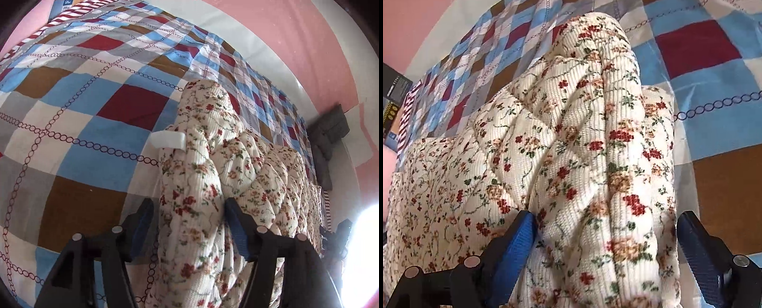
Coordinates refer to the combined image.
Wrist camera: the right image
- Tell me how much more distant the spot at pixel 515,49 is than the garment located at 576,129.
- about 12.0 inches
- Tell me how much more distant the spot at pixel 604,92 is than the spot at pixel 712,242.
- about 1.6 inches
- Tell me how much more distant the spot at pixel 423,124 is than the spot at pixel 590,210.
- about 21.7 inches
